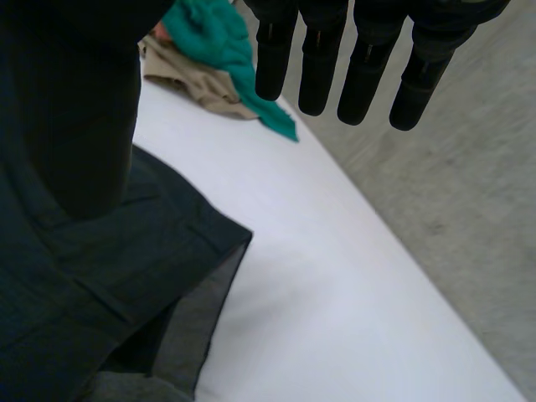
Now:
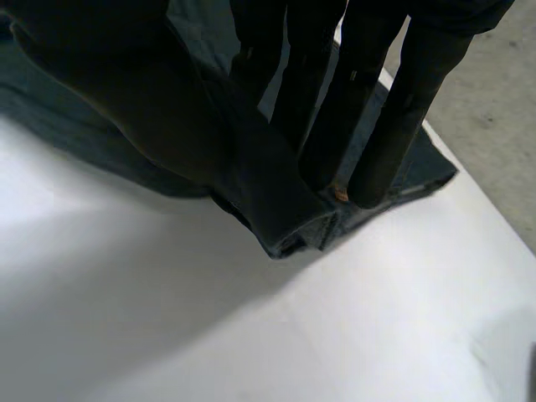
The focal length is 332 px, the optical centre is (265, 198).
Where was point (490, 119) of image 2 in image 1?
[439, 226]
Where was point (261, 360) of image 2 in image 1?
out of view
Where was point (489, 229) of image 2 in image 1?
[440, 342]
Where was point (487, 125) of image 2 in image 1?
[435, 231]
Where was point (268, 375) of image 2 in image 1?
out of view
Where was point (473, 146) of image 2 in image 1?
[427, 250]
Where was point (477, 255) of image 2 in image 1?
[419, 381]
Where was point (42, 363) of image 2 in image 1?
out of view
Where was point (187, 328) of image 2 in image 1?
out of view
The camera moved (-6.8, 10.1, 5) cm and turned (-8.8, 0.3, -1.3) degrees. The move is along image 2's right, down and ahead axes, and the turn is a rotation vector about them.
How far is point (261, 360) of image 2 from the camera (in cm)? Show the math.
Same point in image 1: out of view, so can't triangulate
Estimated depth: about 16.2 cm
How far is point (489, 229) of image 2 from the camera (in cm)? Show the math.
Same point in image 1: (440, 342)
Lens distortion: small
Without the rotation = (440, 342) rotated by (8.8, -0.3, 1.3) degrees = (426, 288)
Parallax in x = 426 - 489 = -63 px
Pixels from centre = 426 - 265 = 161 px
Depth = (focal length * move right - pixels from centre * move ahead) / parallax = (332 * (-6.8) - 161 * 5) / (-63) = (-2257.6 - 805) / (-63) = -3062.6 / (-63) = 48.6 cm
